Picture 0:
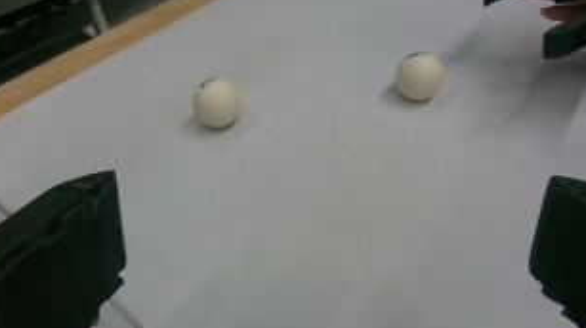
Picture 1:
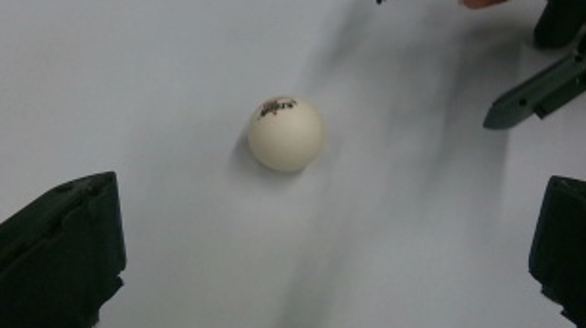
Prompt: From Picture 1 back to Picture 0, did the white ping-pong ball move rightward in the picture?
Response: yes

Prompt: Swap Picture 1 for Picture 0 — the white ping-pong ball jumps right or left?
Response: right

